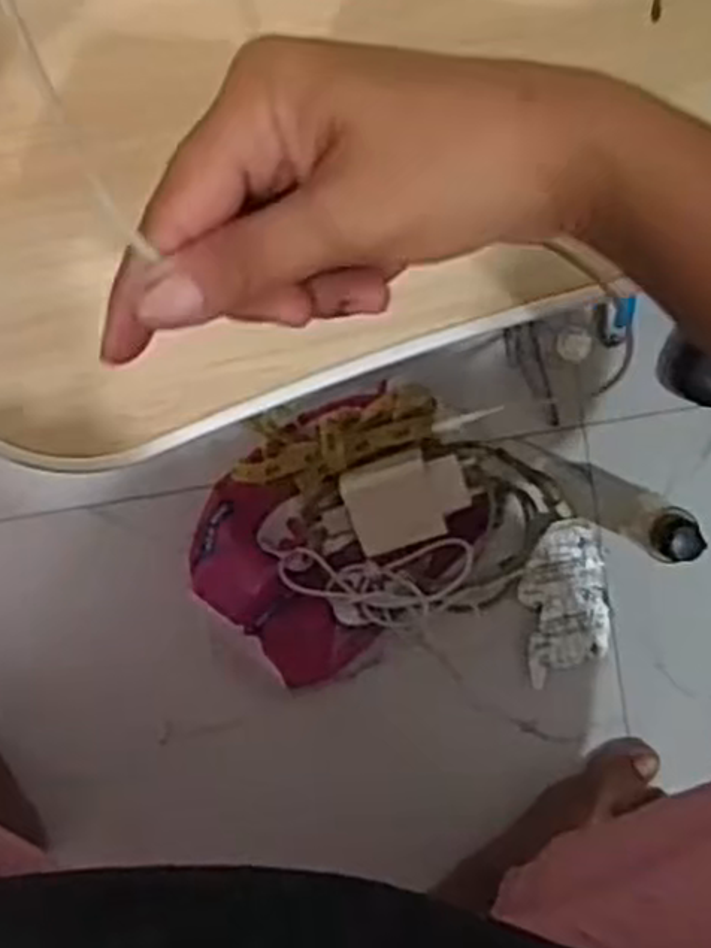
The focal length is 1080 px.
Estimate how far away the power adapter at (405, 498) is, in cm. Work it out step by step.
Edges: (349, 518), (465, 481)
Physical span ≈ 7.0 cm
Span in the image = √((465 - 349)² + (518 - 481)²) = 122 px
Depth = focal length · physical span / span in the image = 1080 · 7.0 / 122 = 62.0 cm
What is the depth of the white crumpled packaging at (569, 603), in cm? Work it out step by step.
Edges: (553, 523), (572, 668)
Physical span ≈ 8.8 cm
Span in the image = √((572 - 553)² + (668 - 523)²) = 146 px
Depth = focal length · physical span / span in the image = 1080 · 8.8 / 146 = 65.1 cm
